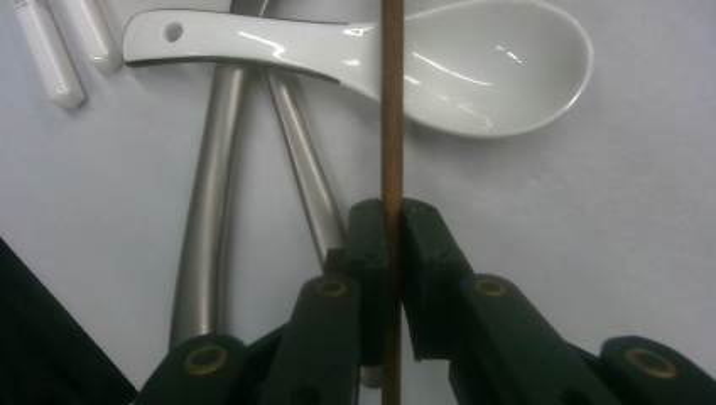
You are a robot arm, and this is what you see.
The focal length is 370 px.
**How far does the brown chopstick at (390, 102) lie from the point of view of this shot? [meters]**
0.103 m

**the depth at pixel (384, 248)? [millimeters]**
76 mm

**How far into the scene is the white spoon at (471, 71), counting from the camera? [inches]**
4.2 in

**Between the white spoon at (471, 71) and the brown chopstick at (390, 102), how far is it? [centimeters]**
2.7 cm

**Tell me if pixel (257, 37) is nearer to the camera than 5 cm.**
No

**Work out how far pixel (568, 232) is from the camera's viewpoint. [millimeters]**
119 mm

